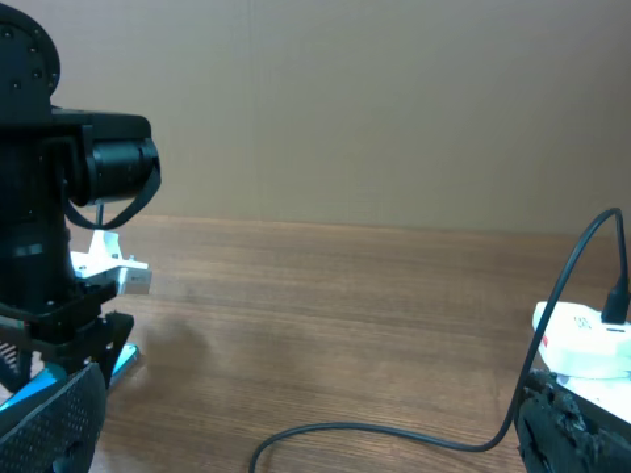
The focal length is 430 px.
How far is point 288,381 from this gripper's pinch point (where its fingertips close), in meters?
0.278

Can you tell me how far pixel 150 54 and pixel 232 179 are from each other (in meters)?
0.208

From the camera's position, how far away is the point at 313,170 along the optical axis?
0.627 meters

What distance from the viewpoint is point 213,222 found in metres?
0.675

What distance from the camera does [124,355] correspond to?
1.215 feet

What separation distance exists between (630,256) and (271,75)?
526 mm

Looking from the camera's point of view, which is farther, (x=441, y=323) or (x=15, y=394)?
(x=441, y=323)

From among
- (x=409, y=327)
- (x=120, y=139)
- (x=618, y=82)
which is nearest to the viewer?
(x=120, y=139)

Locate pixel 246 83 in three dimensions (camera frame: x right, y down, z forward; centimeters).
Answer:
(-9.6, -21.3, 59.0)

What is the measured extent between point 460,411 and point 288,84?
17.76 inches

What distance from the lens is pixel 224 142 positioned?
633 millimetres

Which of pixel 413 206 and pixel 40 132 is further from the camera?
pixel 413 206

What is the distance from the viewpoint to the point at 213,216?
0.690 m

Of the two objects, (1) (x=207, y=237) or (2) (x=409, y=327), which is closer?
(2) (x=409, y=327)

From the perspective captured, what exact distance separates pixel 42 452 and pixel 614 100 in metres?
0.644

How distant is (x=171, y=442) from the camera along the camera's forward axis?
0.305 meters

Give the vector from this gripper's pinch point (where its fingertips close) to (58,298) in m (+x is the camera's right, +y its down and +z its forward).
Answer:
(-0.164, 0.006, 0.176)

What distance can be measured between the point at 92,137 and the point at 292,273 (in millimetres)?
294

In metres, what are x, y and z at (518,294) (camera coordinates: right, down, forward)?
(0.223, 0.064, 0.469)

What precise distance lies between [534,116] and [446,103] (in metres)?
0.112

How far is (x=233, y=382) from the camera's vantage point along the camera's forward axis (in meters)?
0.357

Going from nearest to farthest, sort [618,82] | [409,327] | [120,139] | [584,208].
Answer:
[120,139] → [409,327] → [618,82] → [584,208]

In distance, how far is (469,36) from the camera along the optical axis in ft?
1.698

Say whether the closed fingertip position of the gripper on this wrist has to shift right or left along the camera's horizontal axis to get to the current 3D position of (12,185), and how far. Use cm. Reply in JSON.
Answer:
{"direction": "left", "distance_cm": 17.4}

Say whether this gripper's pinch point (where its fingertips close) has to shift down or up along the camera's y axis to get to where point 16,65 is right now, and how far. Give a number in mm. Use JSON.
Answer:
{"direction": "up", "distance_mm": 130}

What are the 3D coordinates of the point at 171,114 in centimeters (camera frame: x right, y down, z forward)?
(-21.3, -18.0, 62.8)

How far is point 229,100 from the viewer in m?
0.604
